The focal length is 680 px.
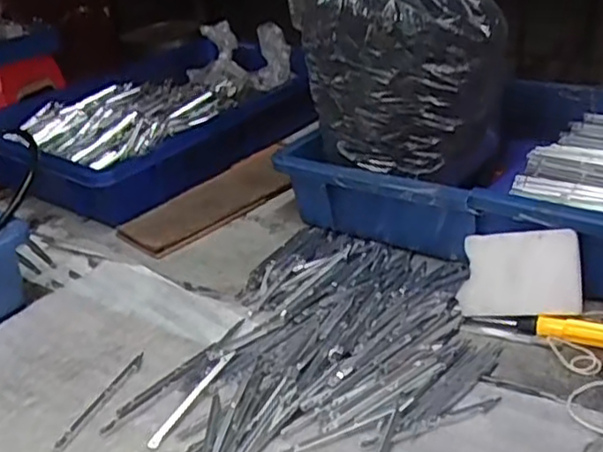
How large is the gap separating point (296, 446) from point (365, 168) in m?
0.264

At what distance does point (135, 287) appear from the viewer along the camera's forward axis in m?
0.593

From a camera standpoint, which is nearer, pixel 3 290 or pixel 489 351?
pixel 489 351

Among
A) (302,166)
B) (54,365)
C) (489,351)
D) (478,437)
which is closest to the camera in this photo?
(478,437)

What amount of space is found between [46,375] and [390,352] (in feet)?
0.826

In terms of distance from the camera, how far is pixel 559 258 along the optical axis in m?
0.477

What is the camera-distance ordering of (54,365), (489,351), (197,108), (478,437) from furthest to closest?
(197,108) > (54,365) > (489,351) > (478,437)

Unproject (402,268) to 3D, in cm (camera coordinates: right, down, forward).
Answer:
(8.4, 3.6, 57.0)

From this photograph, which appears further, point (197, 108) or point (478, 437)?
point (197, 108)

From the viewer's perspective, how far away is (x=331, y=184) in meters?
0.593

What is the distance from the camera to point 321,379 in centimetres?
44.5

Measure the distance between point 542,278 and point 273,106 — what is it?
17.32 inches

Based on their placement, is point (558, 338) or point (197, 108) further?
point (197, 108)

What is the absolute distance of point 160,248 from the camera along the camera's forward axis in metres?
0.649

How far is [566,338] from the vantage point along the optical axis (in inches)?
18.16

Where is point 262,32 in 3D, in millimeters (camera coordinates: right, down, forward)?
(-48, -238, 845)

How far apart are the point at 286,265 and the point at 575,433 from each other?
0.915 feet

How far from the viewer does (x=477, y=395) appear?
433mm

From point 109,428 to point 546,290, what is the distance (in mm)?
311

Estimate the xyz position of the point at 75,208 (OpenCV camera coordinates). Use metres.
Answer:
(-0.233, -0.018, 0.716)

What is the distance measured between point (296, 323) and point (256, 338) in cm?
3.2

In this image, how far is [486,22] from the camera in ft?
1.819

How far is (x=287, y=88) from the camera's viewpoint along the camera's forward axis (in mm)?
836
